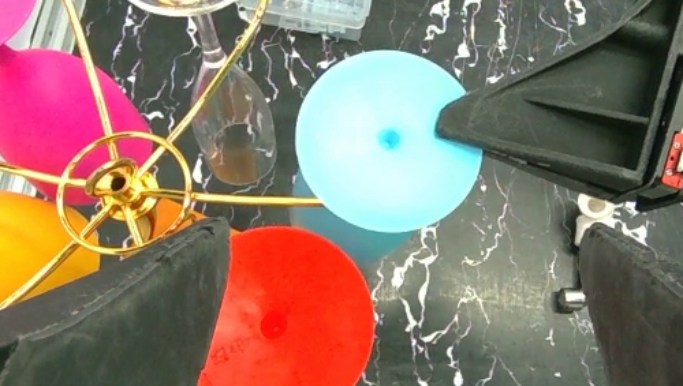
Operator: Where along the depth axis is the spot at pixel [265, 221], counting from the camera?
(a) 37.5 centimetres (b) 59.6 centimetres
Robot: b
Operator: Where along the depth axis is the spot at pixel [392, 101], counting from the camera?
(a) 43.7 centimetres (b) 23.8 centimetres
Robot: b
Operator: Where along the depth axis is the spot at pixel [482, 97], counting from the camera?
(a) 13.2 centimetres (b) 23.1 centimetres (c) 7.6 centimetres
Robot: b
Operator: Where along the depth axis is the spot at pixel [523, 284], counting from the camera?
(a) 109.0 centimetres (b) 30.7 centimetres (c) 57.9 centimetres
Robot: c
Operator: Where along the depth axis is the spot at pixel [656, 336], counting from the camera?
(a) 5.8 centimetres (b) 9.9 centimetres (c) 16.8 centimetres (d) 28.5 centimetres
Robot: b
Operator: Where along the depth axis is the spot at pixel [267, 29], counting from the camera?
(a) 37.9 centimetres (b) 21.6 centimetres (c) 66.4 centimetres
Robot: c
